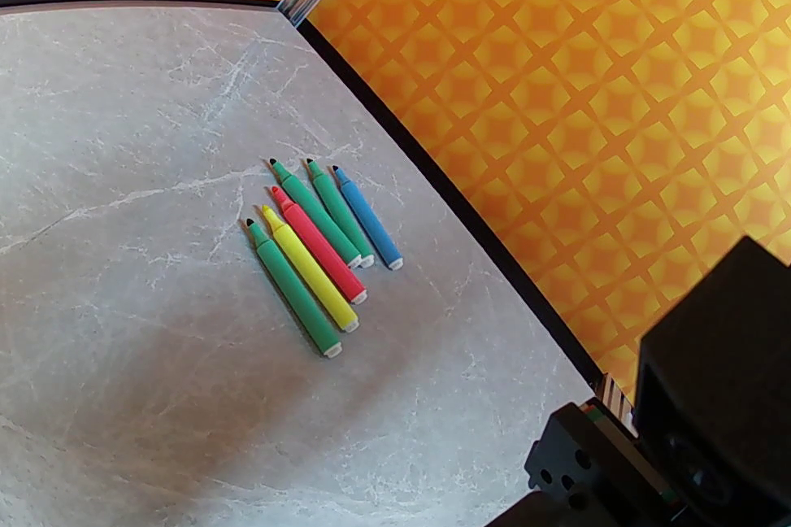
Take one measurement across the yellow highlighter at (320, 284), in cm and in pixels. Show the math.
Physical span ≈ 12.1 cm
Opposite edges: (262, 207), (354, 328)
Span in pixels = √((354 - 262)² + (328 - 207)²) = 152 px
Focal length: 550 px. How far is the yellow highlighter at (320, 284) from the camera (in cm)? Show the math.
Distance = focal length × physical span / span in pixels = 550 × 12.1 / 152 = 43.8 cm
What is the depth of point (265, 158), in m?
0.477
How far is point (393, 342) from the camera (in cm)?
45.8
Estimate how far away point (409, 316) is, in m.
0.495
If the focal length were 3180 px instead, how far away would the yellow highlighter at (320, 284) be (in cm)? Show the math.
Distance = focal length × physical span / span in pixels = 3180 × 12.1 / 152 = 253.1 cm
